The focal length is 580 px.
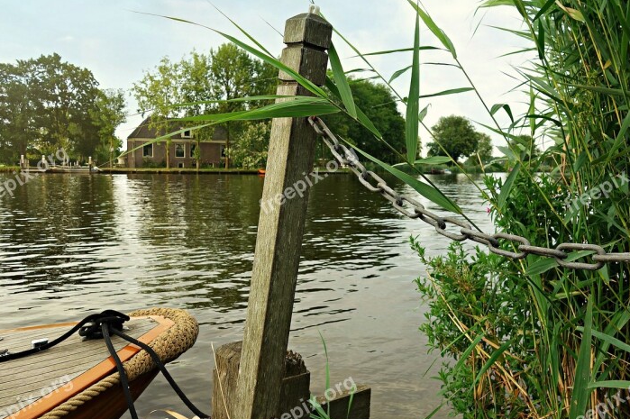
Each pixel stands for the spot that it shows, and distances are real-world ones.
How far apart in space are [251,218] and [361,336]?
1440cm

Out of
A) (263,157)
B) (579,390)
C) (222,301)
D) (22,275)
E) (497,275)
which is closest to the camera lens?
(579,390)

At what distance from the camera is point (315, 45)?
2.56 m

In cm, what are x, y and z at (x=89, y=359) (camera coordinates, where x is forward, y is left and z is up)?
(411, 159, -105)

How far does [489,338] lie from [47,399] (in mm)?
2873

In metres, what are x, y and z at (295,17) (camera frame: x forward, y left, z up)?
(2.60, 0.09, 0.86)

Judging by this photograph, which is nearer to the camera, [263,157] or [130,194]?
[130,194]

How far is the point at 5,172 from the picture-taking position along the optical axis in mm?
77203

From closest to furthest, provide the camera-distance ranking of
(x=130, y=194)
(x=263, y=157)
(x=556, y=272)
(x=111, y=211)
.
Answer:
1. (x=556, y=272)
2. (x=111, y=211)
3. (x=130, y=194)
4. (x=263, y=157)

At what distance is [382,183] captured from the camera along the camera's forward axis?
2.22 meters

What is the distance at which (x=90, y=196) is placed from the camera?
3341cm

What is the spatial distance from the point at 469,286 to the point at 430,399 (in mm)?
3016

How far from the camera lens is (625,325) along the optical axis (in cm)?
271

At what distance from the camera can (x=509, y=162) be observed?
3658 mm

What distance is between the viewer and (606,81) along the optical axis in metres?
2.59

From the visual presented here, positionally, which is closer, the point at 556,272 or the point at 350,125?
the point at 556,272

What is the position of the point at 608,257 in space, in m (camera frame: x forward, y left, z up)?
(1.73, -0.89, -0.14)

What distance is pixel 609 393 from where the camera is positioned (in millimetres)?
2763

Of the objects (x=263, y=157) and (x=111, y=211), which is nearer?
(x=111, y=211)

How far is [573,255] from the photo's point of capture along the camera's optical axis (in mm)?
2146

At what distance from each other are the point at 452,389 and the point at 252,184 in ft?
144

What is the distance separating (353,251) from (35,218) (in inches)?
551

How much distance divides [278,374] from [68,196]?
33.5 m
